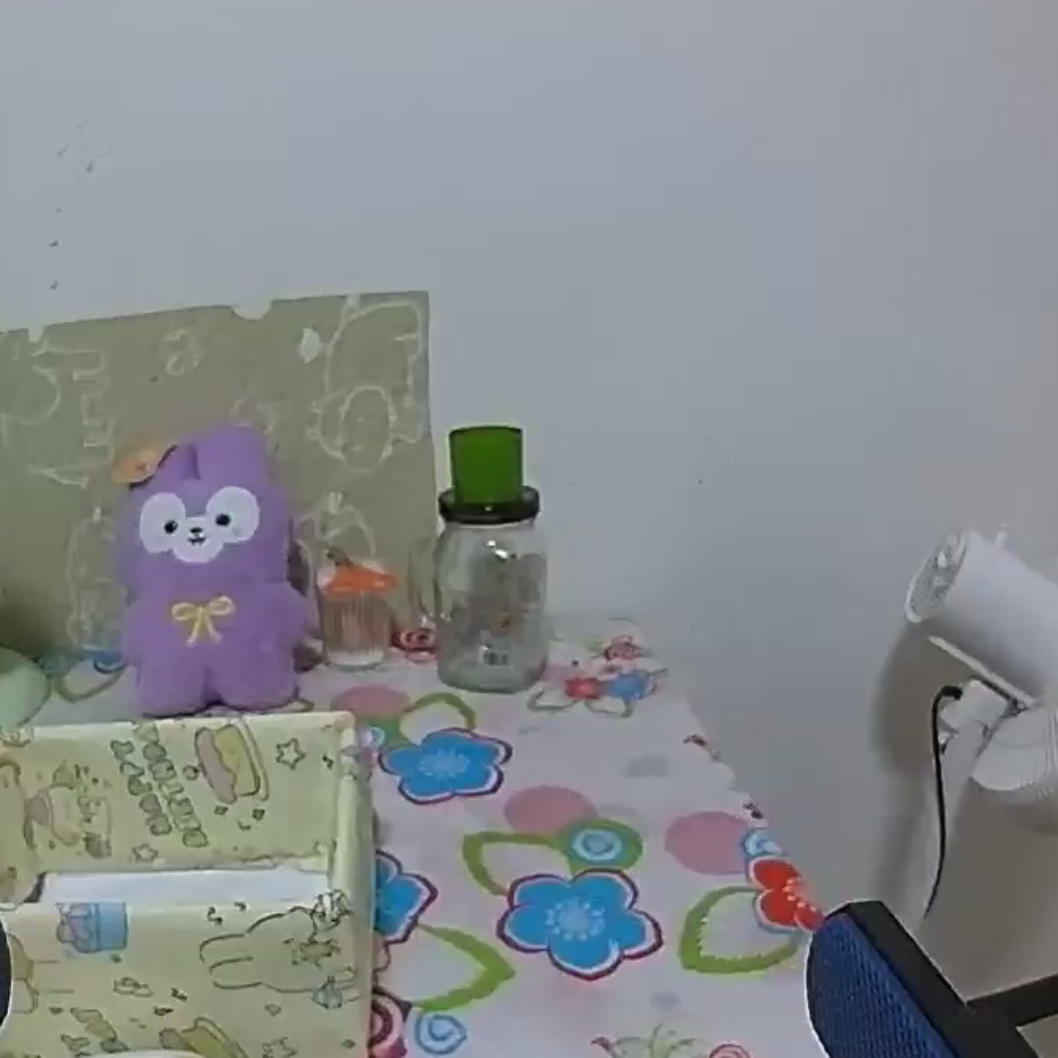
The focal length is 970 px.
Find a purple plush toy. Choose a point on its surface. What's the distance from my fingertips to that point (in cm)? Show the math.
Where the fingertips would meet: pixel (414, 899), depth ≈ 12.9 cm
Purple plush toy: pixel (217, 615), depth ≈ 68.1 cm
Forward = object depth - fingertip depth = 68.1 - 12.9 = 55.2 cm
Right of the fingertips ≈ -13.5 cm
Down from the fingertips ≈ -4.8 cm
Distance = √(forward² + right² + down²) = √(55.2² + (-13.5)² + (-4.8)²) = 57.0 cm
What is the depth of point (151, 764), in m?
0.474
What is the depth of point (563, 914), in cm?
46.9
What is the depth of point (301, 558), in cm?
75.6
